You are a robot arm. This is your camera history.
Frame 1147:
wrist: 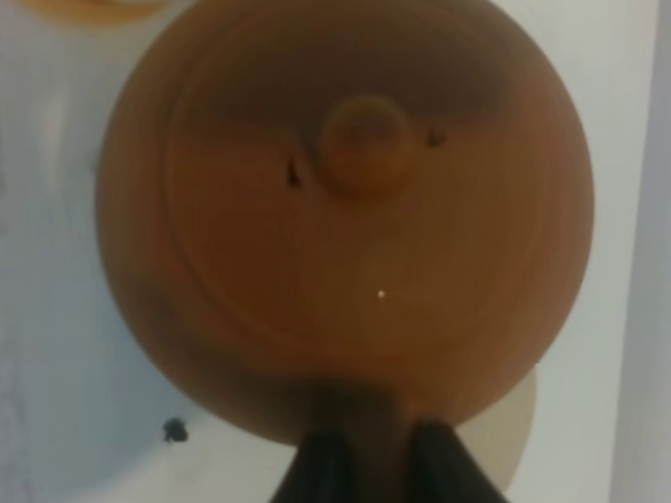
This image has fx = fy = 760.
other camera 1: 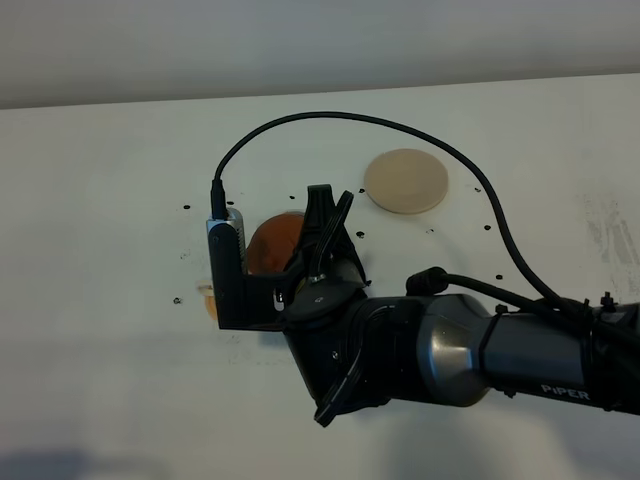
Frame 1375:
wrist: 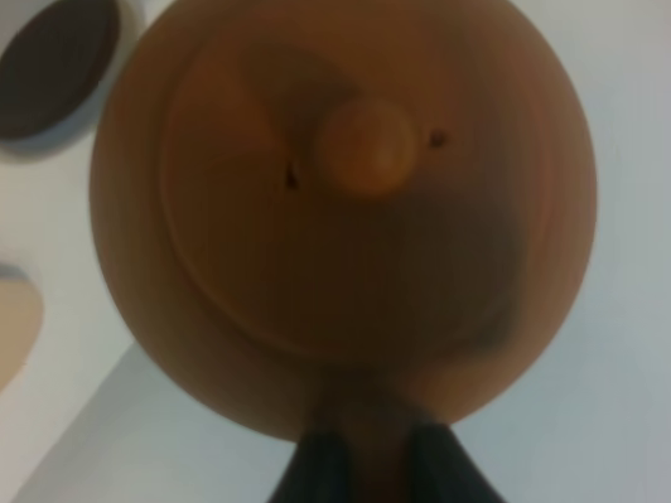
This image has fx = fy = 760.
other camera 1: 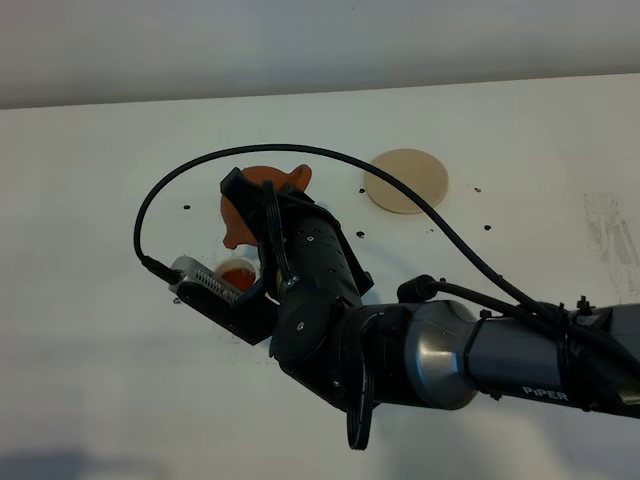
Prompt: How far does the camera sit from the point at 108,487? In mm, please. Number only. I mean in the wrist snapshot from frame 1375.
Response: 484

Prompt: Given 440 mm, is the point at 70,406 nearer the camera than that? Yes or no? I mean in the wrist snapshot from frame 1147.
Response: Yes

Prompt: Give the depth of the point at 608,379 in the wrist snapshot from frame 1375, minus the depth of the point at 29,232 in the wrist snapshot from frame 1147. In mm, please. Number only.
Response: 280

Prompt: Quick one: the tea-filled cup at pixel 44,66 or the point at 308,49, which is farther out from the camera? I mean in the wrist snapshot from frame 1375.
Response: tea-filled cup at pixel 44,66

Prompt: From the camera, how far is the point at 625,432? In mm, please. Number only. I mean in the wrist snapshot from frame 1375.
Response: 454

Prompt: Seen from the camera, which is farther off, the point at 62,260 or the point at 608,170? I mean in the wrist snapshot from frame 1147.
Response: point at 608,170

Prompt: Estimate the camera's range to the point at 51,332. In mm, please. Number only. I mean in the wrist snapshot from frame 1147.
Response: 179

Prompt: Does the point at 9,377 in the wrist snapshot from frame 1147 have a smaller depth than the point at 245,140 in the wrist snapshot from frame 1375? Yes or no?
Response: No

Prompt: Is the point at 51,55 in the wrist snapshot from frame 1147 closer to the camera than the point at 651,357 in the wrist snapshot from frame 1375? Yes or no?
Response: Yes

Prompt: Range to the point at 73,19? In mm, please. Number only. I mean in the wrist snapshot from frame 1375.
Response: 172

